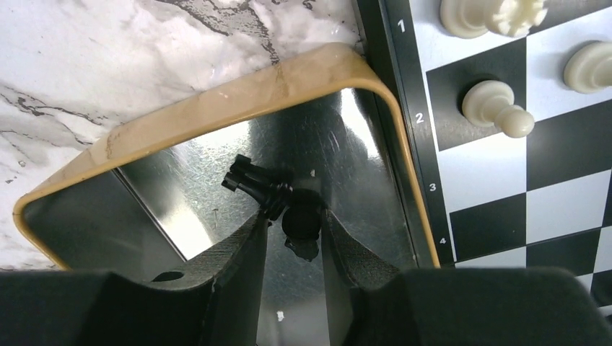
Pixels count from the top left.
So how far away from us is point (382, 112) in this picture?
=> About 0.120m
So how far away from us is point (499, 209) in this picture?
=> About 0.133m
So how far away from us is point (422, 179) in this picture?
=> About 0.124m
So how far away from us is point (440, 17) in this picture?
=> About 0.093m
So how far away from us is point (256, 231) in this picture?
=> About 0.113m
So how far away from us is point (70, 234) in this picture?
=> About 0.105m
